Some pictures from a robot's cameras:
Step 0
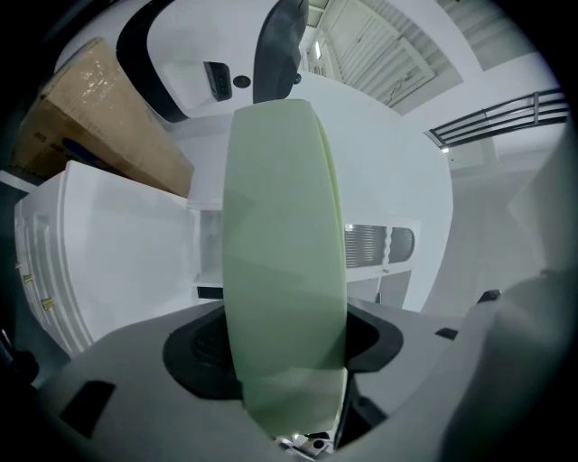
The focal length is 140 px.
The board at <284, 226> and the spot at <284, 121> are 88mm apart.
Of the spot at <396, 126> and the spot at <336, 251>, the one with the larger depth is the spot at <396, 126>.
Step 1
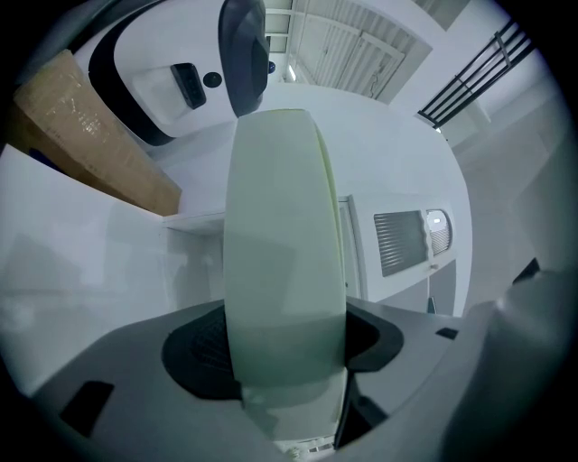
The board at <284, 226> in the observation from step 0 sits 82mm from the camera.
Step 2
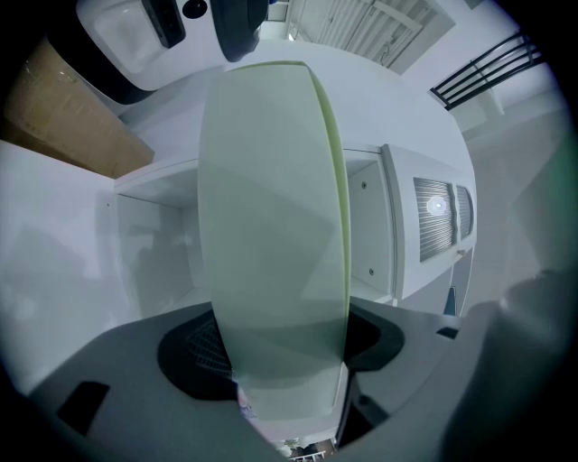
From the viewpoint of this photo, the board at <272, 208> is 73mm away.
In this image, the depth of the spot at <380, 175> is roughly 206mm.
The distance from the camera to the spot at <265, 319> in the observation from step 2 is 72mm.
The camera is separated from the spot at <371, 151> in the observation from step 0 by 812mm.
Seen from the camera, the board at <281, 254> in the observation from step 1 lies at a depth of 82mm.
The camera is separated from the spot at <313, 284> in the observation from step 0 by 75mm.
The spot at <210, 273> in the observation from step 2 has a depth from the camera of 71mm.
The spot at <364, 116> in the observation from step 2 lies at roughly 457mm from the camera.
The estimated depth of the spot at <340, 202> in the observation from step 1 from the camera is 345mm.
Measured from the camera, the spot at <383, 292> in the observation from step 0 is 791mm away.
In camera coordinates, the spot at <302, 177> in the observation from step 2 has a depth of 73mm.
